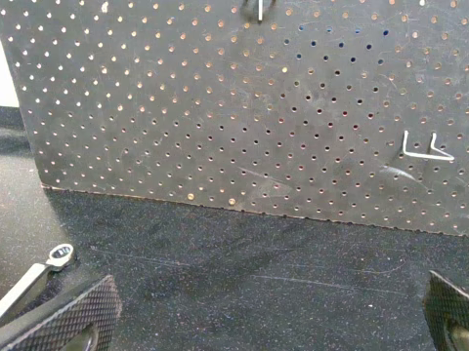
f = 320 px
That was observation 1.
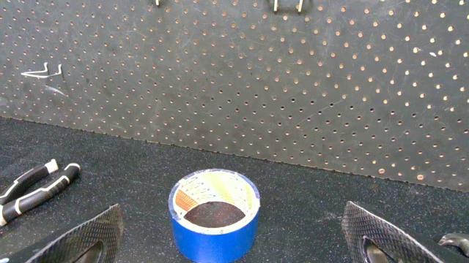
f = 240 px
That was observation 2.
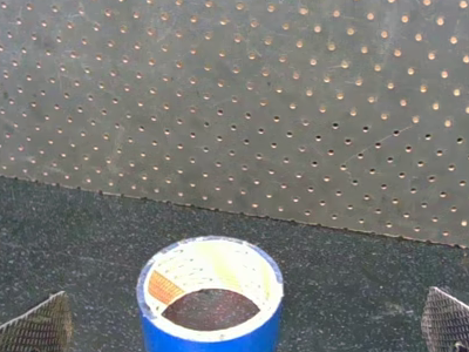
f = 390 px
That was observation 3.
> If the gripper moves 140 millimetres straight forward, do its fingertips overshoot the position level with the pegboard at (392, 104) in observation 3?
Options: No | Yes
No
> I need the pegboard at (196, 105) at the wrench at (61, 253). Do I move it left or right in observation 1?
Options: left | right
left
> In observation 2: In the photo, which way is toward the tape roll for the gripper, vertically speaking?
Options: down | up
down
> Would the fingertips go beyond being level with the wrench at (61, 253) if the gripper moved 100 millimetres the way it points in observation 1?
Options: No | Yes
No
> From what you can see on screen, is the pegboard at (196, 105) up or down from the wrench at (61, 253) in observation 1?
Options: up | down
up
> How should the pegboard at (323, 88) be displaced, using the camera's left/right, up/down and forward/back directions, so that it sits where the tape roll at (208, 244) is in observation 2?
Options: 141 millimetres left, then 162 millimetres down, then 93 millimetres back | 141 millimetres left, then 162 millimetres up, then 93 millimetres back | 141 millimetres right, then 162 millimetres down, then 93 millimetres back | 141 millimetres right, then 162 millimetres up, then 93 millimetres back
141 millimetres left, then 162 millimetres down, then 93 millimetres back
